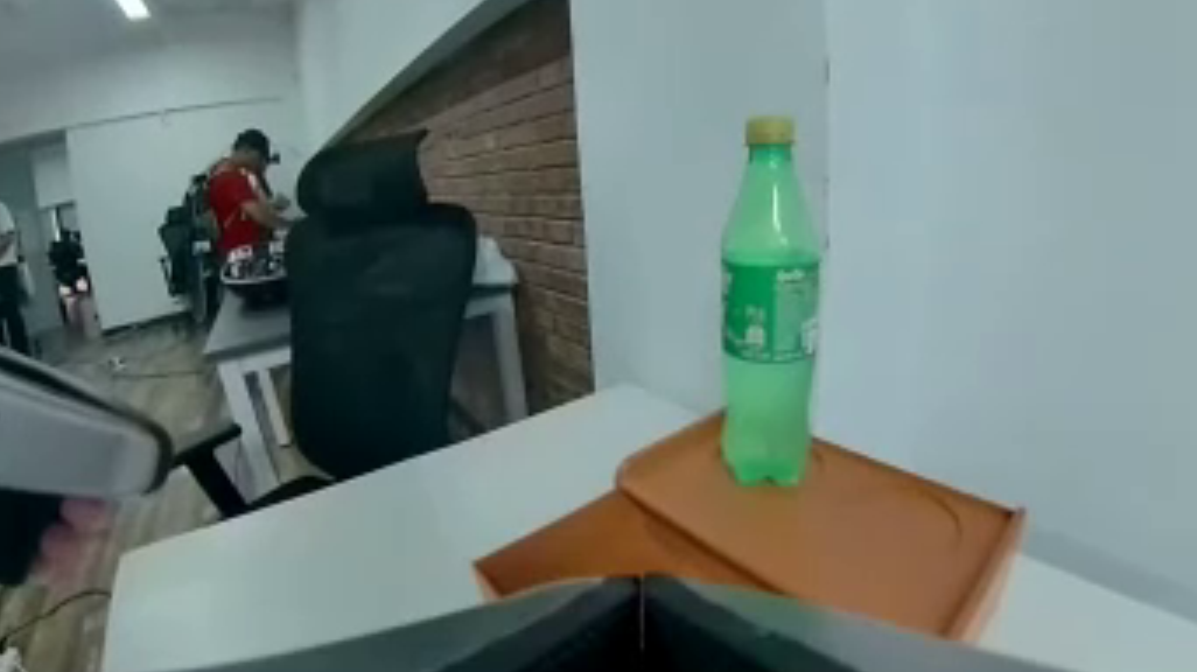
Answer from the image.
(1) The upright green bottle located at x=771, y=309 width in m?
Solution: 0.056
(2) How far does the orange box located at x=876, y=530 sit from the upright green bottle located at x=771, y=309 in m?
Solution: 0.151
